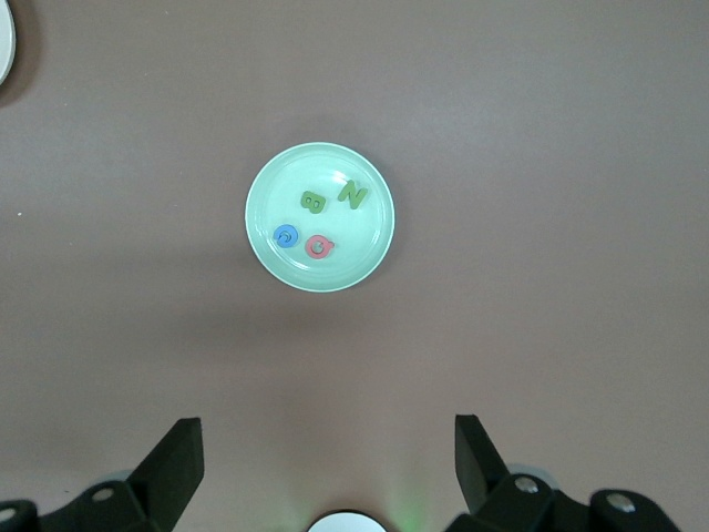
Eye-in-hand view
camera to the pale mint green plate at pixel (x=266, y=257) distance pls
0.59m

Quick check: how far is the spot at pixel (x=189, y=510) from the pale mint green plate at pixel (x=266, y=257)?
0.45m

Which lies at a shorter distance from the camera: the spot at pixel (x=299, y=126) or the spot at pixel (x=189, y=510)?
The spot at pixel (x=299, y=126)

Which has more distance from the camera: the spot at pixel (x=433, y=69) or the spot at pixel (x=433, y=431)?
The spot at pixel (x=433, y=431)

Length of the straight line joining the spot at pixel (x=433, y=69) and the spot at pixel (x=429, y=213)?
0.18m

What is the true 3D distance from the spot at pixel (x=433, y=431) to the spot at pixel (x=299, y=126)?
0.49m

